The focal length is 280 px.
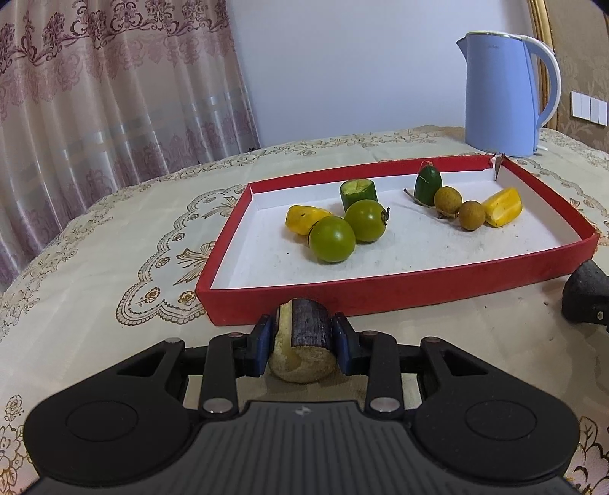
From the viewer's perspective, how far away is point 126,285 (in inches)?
10.05

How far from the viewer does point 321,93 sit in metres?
1.09

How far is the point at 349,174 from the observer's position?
312 mm

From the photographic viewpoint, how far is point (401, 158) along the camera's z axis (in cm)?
41.0

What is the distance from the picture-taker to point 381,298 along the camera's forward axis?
16.4 cm

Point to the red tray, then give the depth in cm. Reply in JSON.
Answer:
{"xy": [380, 287], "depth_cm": 15.7}

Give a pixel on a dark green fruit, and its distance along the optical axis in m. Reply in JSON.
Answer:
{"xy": [428, 182], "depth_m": 0.260}

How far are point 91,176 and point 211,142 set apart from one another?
0.57 meters

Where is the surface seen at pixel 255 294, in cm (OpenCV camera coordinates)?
(-2.8, 2.4, 16.6)

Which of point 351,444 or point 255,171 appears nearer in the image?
point 351,444

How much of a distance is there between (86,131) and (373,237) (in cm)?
90.3

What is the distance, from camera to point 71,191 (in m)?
0.66

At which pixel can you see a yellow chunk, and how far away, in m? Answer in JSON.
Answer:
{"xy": [502, 207], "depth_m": 0.216}

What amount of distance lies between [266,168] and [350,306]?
0.36 meters

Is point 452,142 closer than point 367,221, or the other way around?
point 367,221

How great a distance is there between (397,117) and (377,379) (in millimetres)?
1198

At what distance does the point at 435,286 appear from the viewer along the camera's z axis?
0.16 m

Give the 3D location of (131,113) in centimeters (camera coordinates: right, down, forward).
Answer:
(-58.9, -47.9, 76.4)

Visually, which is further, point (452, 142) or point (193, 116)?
point (193, 116)

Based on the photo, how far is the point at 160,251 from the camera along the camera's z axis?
0.30 metres
